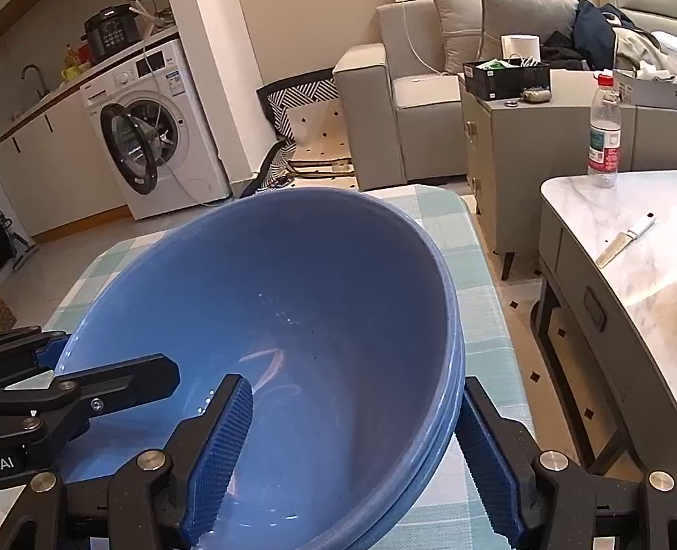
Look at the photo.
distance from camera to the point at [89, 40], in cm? Roughly 158.0 centimeters.
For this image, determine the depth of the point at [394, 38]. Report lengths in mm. Roughly 1802 millimeters.
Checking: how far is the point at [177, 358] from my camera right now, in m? Roughly 0.189 meters.
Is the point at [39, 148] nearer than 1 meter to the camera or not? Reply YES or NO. NO.
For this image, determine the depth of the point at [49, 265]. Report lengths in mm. Roughly 2180 millimeters.
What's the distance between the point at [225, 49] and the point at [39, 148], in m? Roughly 1.556 meters.
